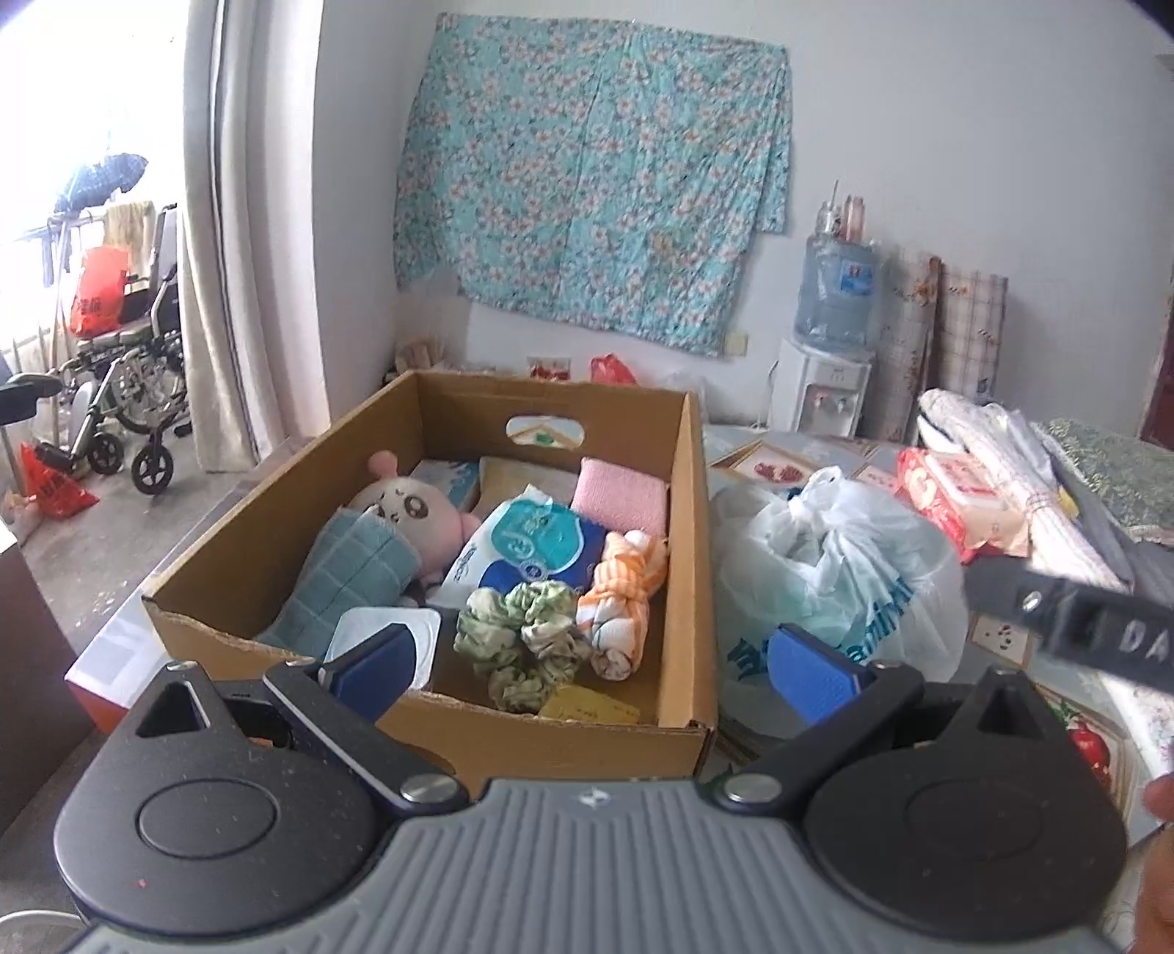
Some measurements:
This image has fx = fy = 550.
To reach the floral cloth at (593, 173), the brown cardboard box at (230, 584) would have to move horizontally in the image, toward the right.
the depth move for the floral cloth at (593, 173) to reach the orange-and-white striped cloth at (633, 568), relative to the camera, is closer
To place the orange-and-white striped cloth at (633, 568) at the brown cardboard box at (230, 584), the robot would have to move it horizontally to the left in the image.
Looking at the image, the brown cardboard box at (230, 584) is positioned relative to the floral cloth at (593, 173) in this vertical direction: down.
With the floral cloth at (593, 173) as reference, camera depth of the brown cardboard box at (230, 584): closer.
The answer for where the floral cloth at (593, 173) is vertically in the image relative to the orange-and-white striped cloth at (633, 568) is up.
